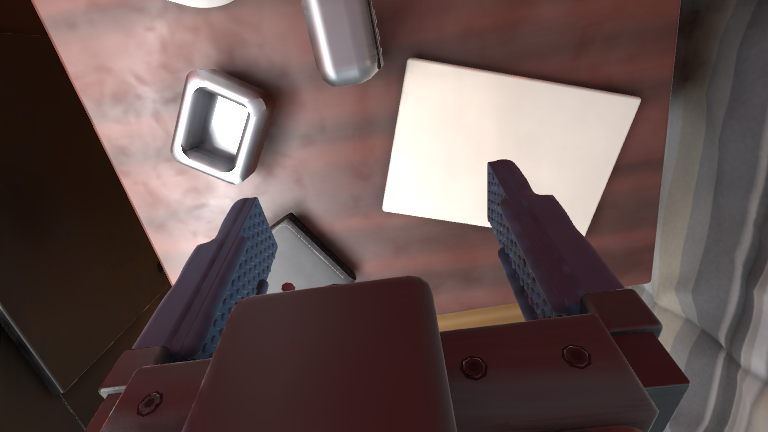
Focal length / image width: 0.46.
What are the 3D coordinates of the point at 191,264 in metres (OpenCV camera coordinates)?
(-0.063, 0.016, 0.120)

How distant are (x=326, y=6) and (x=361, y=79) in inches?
1.15

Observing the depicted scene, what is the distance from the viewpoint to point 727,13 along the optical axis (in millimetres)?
369

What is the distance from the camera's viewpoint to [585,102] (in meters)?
0.292

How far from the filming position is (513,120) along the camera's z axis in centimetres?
29.8

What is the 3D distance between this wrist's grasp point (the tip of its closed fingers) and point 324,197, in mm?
184

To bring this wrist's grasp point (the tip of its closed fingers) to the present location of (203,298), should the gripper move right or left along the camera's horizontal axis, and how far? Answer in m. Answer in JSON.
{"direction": "left", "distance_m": 0.049}

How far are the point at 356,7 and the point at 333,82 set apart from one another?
0.029 metres

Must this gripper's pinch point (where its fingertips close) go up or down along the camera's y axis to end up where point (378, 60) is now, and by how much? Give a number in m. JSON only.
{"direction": "up", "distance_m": 0.064}

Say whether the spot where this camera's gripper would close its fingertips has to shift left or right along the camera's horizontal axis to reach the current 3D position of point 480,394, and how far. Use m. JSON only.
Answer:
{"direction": "right", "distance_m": 0.020}

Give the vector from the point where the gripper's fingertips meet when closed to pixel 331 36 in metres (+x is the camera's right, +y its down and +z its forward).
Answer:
(-0.017, -0.066, -0.015)

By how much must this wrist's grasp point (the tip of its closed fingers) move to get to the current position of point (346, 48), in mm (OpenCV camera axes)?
(-11, -62, -13)

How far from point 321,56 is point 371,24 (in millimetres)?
26

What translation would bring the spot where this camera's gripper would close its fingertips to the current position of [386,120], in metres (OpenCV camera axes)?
(0.006, -0.076, 0.149)

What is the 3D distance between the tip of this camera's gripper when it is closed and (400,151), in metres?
0.160

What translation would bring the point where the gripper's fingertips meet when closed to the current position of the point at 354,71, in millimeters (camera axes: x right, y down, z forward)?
(-8, -55, -9)

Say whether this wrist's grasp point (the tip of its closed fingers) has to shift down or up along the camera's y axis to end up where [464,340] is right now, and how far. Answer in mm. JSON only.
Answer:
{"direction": "down", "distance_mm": 28}

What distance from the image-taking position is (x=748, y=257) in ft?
1.306

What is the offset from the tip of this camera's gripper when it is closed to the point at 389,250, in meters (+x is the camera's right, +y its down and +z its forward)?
(0.009, 0.037, 0.197)

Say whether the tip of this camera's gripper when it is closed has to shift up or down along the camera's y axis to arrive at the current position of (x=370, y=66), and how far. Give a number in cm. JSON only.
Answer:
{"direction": "up", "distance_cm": 5.7}
